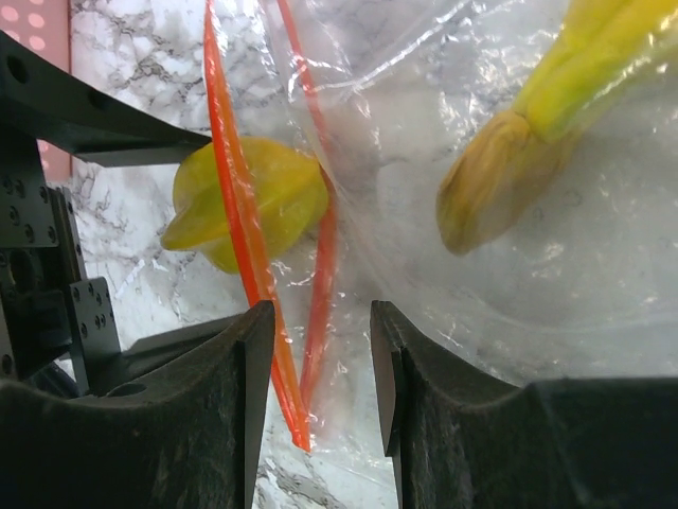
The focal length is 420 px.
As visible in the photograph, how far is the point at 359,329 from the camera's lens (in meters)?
0.20

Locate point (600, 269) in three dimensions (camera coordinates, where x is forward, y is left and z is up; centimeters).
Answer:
(13.5, -8.5, -0.4)

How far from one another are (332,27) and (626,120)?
0.396ft

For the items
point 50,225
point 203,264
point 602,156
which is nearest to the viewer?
point 602,156

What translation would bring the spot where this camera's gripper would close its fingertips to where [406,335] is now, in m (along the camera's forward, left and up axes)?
(-0.044, -0.023, -0.002)

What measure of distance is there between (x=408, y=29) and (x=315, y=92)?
1.99 inches

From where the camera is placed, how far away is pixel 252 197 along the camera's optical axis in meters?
0.16

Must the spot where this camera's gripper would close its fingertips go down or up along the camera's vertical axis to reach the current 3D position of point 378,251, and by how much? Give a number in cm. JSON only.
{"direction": "up", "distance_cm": 2.0}

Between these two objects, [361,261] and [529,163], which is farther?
[361,261]

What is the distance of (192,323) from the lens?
0.924 feet

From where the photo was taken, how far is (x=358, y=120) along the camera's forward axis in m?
0.18

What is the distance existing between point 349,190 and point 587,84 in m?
0.11

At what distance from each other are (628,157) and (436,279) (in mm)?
77

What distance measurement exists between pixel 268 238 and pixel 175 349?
0.07 metres

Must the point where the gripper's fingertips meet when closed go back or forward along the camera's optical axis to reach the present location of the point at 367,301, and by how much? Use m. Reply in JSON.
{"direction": "forward", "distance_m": 0.043}

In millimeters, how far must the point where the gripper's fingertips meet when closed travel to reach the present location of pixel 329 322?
60

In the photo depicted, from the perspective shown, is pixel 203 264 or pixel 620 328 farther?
pixel 203 264

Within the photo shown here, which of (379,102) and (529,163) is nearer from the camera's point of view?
(529,163)

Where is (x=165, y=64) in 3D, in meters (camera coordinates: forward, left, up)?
(0.252, 0.107, 0.117)

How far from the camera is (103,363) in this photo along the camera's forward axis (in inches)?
7.13

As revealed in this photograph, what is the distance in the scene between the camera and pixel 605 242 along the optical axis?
133mm

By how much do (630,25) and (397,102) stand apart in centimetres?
9.4

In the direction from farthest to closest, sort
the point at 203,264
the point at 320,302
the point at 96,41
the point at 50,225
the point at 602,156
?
1. the point at 96,41
2. the point at 203,264
3. the point at 320,302
4. the point at 50,225
5. the point at 602,156

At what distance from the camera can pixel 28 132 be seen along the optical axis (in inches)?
5.51

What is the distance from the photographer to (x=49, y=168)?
1.113 feet

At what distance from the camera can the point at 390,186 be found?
175 millimetres

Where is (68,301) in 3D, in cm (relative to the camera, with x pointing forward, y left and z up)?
(16.5, 10.9, -1.8)
